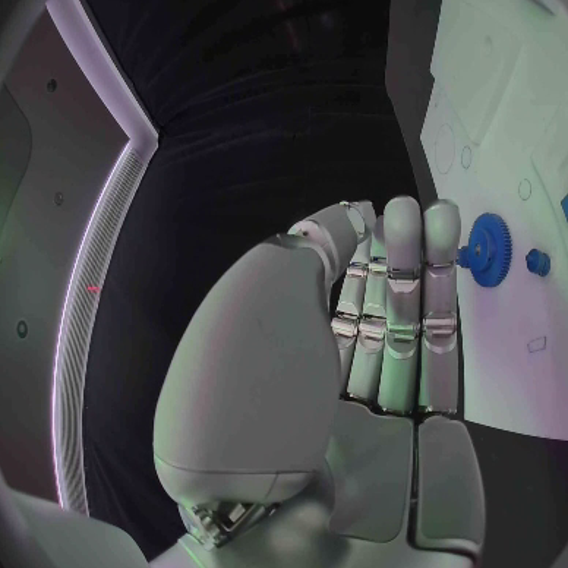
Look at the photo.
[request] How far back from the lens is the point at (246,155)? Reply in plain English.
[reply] The camera sees the point at (246,155) at a depth of 950 mm.
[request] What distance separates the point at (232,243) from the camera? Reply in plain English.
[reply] In camera coordinates, the point at (232,243) has a depth of 855 mm.
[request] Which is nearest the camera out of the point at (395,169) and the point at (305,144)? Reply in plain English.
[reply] Of the point at (395,169) and the point at (305,144), the lower depth value goes to the point at (395,169).
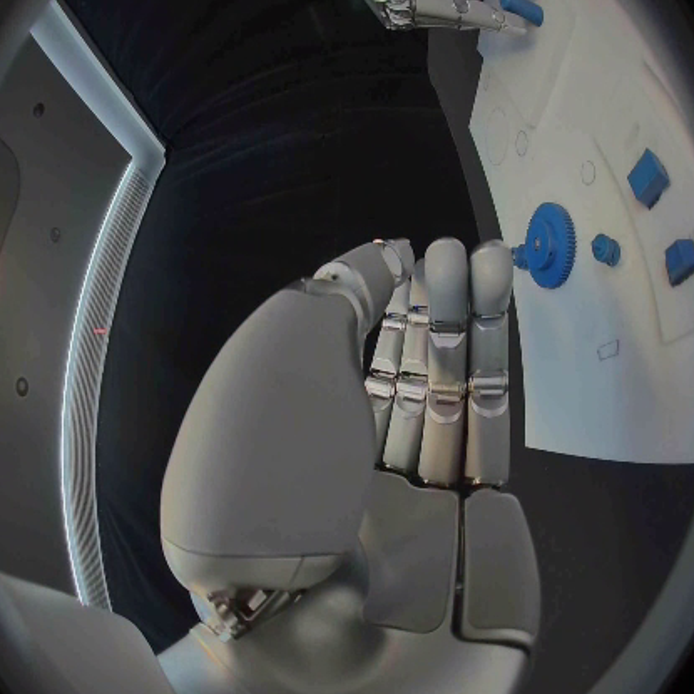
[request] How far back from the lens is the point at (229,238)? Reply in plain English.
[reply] The camera sees the point at (229,238) at a depth of 842 mm.
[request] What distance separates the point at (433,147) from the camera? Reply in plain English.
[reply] In camera coordinates, the point at (433,147) has a depth of 666 mm.
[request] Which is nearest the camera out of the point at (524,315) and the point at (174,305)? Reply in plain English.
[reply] Of the point at (524,315) and the point at (174,305), the lower depth value goes to the point at (524,315).
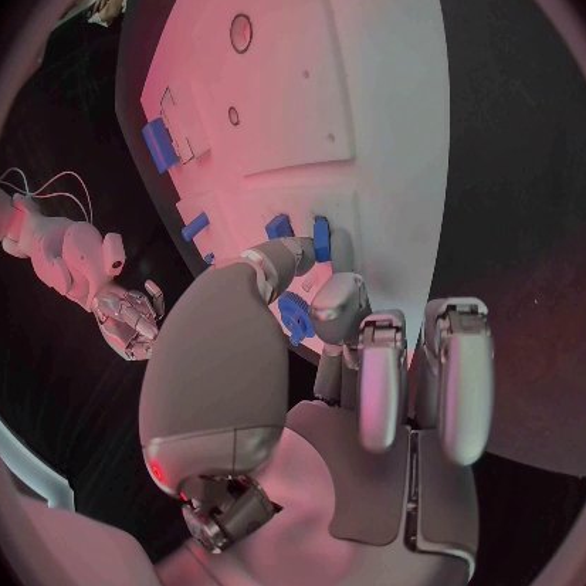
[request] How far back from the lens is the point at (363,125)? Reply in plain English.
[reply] The camera sees the point at (363,125) at a depth of 83 mm.
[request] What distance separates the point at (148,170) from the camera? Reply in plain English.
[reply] In camera coordinates, the point at (148,170) has a depth of 367 mm.
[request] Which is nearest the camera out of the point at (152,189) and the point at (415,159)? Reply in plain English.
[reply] Of the point at (152,189) and the point at (415,159), the lower depth value goes to the point at (415,159).
